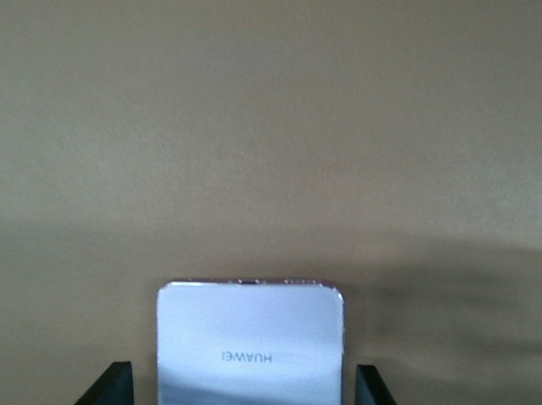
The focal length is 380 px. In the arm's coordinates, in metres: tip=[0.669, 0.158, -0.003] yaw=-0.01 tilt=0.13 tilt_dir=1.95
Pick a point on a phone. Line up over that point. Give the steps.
Phone: at (249, 349)
Spot straight below the gripper: (248, 374)
Offset right in the image ≈ 0.003 m
Offset up in the image ≈ 0.015 m
Image right, in the arm's axes = (cos(yaw), sin(yaw)) = (cos(-0.01), sin(-0.01)) = (1.000, -0.010)
Image up, in the arm's axes = (-sin(yaw), cos(yaw)) = (0.010, 1.000)
Move = offset right · image right + offset up · image up = 0.003 · (1.000, -0.010) + 0.015 · (0.010, 1.000) = (0.003, 0.015) m
New position = tip + move = (0.669, 0.158) + (0.003, 0.015) = (0.672, 0.173) m
Length of the move = √(0.003² + 0.015²) = 0.015 m
Already lined up (within 0.02 m)? 0.015 < 0.02, so yes
